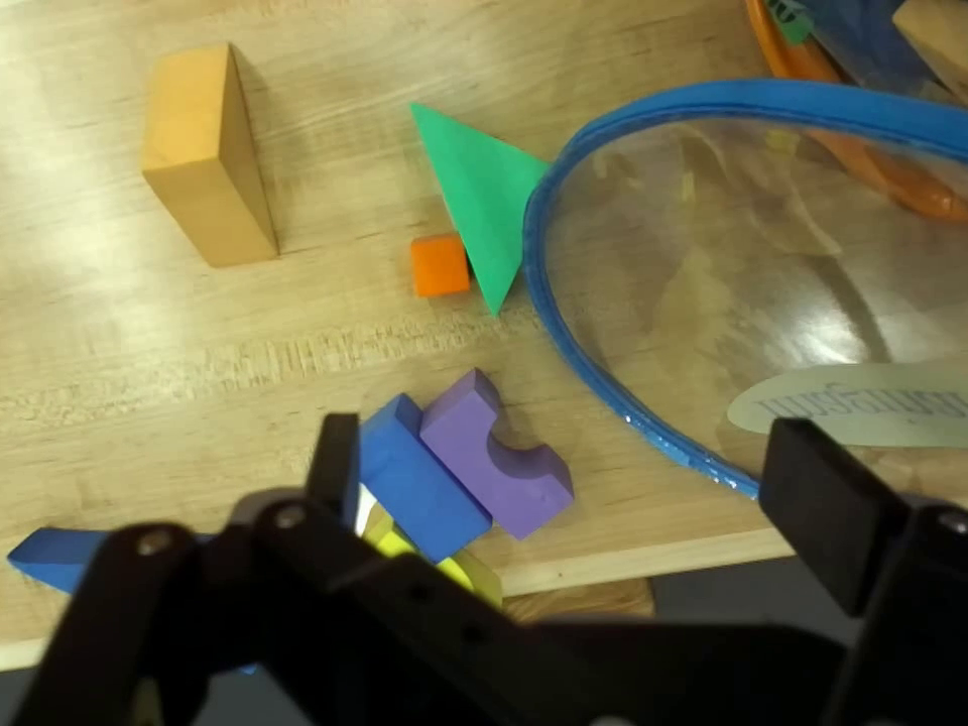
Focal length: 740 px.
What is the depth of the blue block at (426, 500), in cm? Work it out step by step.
Real size ~ 8.1 cm
Edges: (372, 417), (458, 549)
Apparent size = sqrt((458 - 372)**2 + (549 - 417)**2) = 158 px
Depth = focal length * real size / apparent size = 740 * 8.1 / 158 = 37.9 cm
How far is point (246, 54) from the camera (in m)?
0.353
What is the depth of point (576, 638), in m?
0.089
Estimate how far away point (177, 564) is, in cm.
10.0
